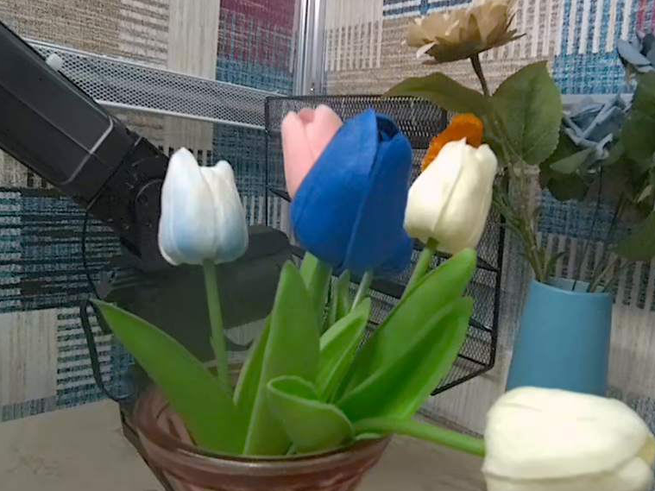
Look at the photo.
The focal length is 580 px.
If you measured straight from the blue tulip at column 351, row 197 to the blue vase at column 564, row 334 with a ruler, what would you get? Tell me briefly.
approx 39.2 centimetres
Which is closest to the camera between the blue vase at column 564, row 334 and the blue tulip at column 351, row 197? Tell me briefly.
The blue tulip is the nearer one.
To grasp the blue tulip at column 351, row 197, what opening width is needed? Tell me briefly.
3.2 centimetres or so.
